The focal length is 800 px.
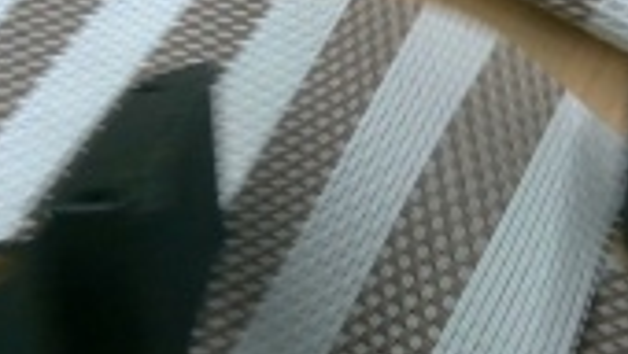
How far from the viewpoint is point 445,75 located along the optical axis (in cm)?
11.6

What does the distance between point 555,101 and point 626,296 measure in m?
0.03

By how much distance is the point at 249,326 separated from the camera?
4.09 inches

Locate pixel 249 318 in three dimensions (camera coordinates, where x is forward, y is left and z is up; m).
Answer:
(0.104, 0.008, -0.018)

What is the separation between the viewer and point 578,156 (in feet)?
0.36

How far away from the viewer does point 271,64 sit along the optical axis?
0.391 feet

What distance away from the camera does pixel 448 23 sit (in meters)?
0.13

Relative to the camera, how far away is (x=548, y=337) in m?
0.10

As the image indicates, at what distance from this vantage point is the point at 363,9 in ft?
0.42

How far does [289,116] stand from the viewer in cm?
11.4

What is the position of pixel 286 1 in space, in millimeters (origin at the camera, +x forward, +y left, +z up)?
(130, 4, 28)

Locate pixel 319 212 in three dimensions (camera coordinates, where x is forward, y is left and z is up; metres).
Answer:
(0.108, -0.001, -0.005)

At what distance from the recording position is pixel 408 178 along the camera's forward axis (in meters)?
0.11
